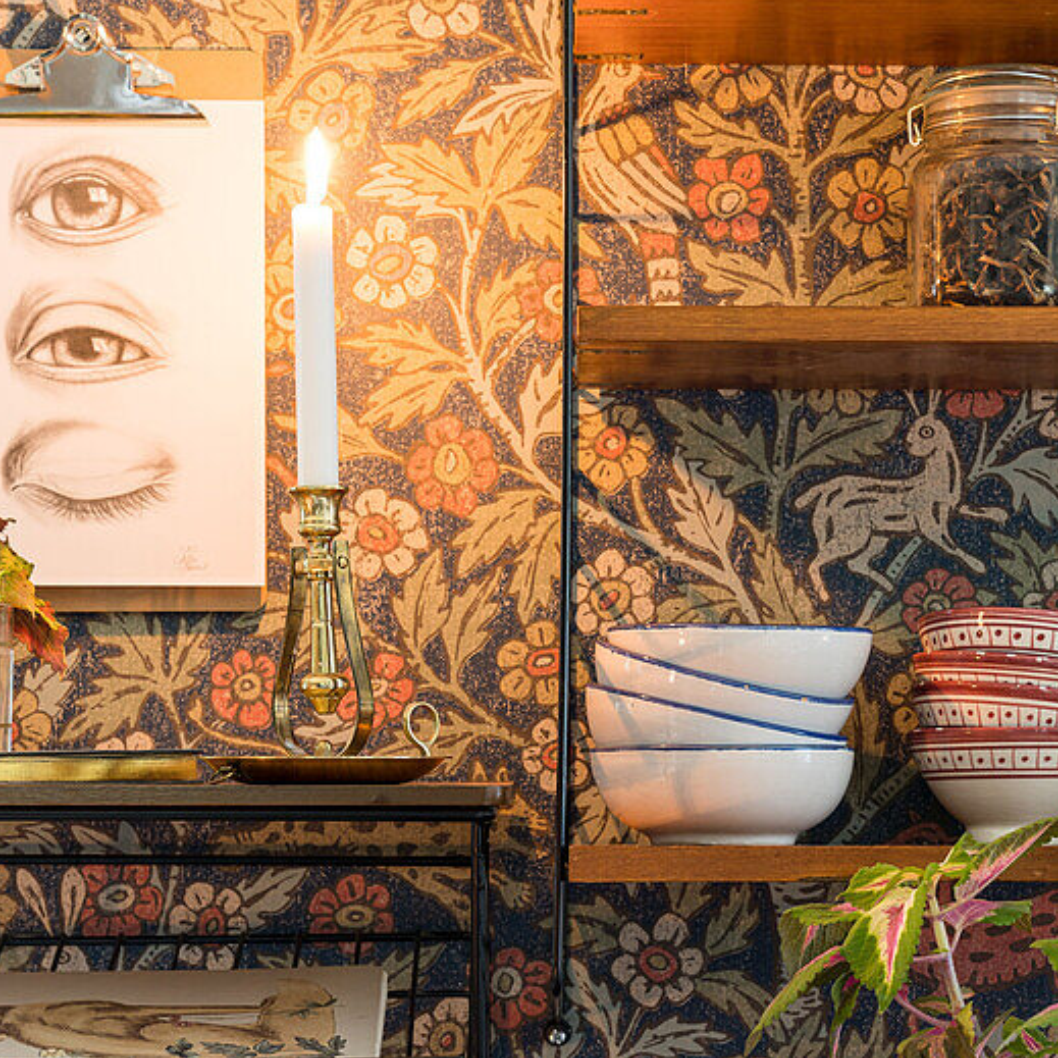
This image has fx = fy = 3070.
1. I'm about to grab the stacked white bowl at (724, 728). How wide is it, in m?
0.14
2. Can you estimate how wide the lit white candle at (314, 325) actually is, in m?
0.02
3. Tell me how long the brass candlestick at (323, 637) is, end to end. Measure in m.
0.15
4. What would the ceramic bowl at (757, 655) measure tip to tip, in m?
0.14
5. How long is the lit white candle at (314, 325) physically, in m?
0.19
